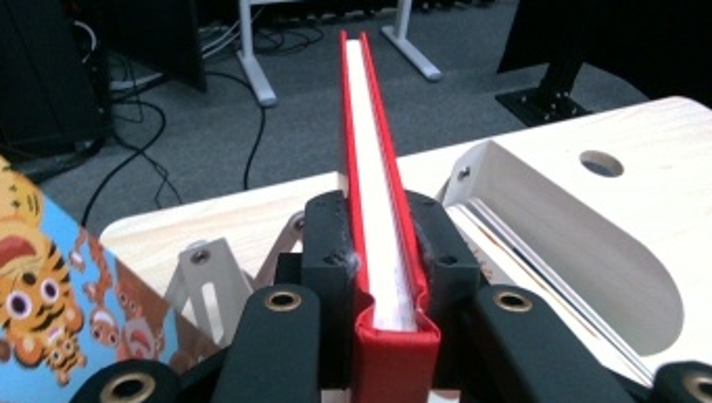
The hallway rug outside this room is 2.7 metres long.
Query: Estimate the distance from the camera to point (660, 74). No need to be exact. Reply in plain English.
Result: The distance from the camera to point (660, 74) is 1431 millimeters.
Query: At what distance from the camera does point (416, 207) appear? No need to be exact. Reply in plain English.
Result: Relative to the camera, point (416, 207) sits at a depth of 98 millimeters.
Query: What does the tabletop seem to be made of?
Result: The tabletop seems to be made of pale wood or a wood-look laminate.
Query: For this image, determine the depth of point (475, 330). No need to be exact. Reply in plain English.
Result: Point (475, 330) sits 72 millimeters from the camera.
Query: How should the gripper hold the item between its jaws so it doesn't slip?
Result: Firmly, by both covers
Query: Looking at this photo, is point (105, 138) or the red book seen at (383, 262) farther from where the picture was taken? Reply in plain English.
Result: Between the red book seen at (383, 262) and point (105, 138), the one that lies farther from the camera is point (105, 138).
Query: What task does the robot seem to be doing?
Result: Putting books into a bookend or rack
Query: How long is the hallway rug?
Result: The hallway rug is 2.7 metres long.
